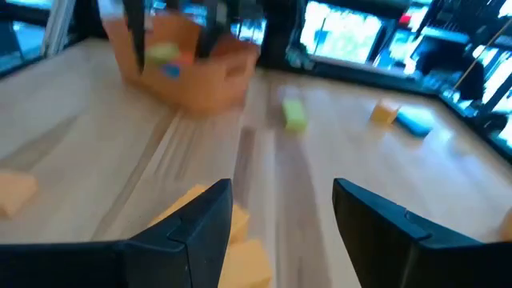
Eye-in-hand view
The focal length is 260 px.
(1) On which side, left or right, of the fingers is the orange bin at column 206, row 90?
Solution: Left
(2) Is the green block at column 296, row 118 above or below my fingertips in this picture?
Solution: Above
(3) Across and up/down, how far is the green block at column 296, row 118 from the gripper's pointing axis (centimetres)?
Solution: 3.6 cm right, 3.8 cm down
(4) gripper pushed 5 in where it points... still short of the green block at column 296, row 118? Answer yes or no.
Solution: Yes
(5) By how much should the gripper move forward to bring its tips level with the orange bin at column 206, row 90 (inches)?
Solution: 9.4 in
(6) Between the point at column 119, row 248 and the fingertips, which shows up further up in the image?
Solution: The fingertips
